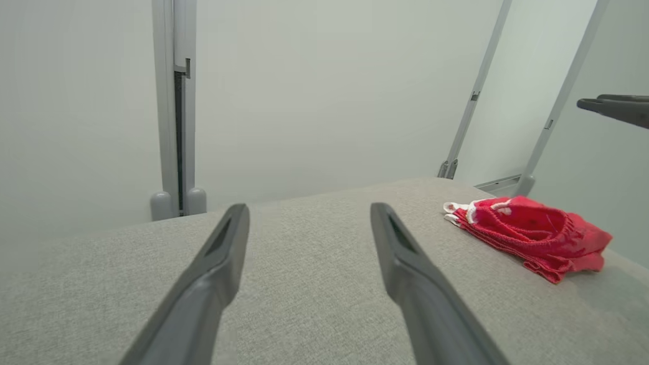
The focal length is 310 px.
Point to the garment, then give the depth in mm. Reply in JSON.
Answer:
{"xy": [532, 236], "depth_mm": 359}

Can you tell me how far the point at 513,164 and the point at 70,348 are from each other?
1900 millimetres

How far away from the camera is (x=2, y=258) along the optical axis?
0.239 m

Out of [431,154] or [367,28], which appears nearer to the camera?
[367,28]

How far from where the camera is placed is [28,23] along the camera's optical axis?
0.406 meters

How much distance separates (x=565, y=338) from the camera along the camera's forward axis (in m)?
0.251

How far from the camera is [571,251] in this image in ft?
1.082

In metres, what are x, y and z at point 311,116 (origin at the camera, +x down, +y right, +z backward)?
(-0.163, -0.032, -0.758)

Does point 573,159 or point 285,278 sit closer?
point 285,278

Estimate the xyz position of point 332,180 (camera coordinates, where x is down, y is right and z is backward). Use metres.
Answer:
(-0.004, 0.022, -0.895)

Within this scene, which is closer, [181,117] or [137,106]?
[137,106]

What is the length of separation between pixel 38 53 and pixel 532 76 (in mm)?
1651

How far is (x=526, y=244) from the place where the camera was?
34.0cm

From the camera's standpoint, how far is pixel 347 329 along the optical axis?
8.58 inches

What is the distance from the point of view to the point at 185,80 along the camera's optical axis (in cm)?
56.0

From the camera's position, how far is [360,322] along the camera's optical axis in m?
0.227

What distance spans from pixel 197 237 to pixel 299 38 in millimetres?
508

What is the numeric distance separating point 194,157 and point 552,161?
1.155 m
